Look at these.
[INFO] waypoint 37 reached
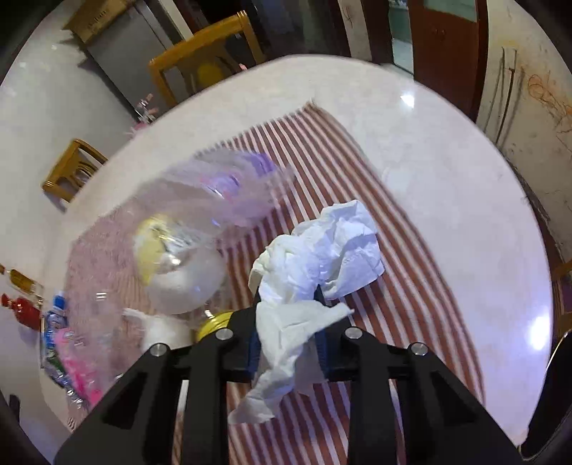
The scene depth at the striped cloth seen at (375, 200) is 6.4 inches.
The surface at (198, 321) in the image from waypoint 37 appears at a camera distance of 5.4 inches.
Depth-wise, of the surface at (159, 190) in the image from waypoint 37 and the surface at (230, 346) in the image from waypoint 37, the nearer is the surface at (230, 346) in the image from waypoint 37.
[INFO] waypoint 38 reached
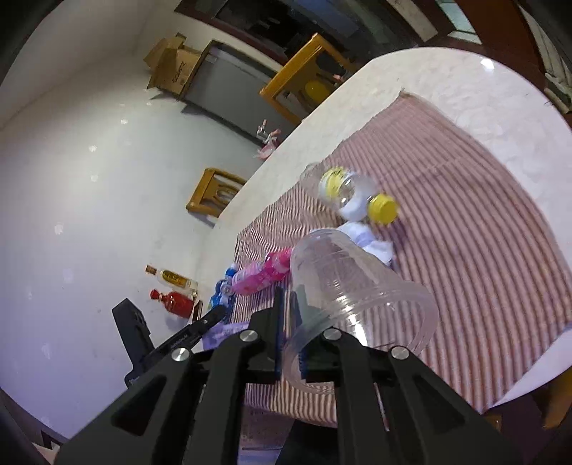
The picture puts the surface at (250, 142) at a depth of 78.9 inches.
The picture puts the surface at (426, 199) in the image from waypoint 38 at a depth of 8.4 inches.
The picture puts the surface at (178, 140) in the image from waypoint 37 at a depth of 13.5 inches.
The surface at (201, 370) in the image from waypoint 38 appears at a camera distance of 2.4 inches.
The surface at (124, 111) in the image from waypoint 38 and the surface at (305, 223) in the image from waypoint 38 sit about 70.7 inches from each other.
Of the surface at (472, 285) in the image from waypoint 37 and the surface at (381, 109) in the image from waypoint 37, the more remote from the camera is the surface at (381, 109) in the image from waypoint 37.
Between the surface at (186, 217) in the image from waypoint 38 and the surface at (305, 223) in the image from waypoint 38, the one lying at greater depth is the surface at (186, 217) in the image from waypoint 38.
